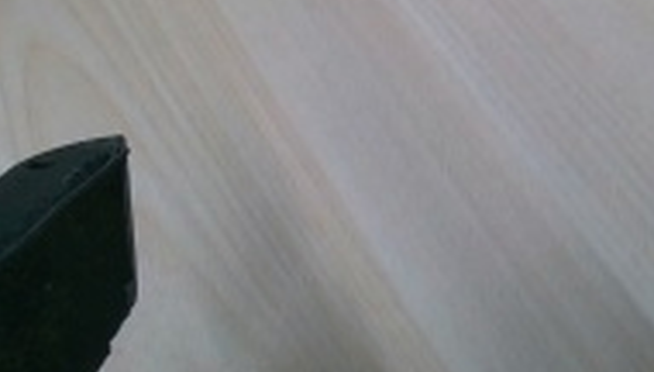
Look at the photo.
What is the range offset of the point at [294, 191] behind the point at [32, 308], in centimetres?

7.2

Could you check if the point at [428, 74] is closer to the camera than 32cm? (Y/N)

Y

distance camera the point at [404, 366]
I need it in centimetres.

12.6

Is the point at [600, 46] less than 30cm from the camera? (Y/N)

Y

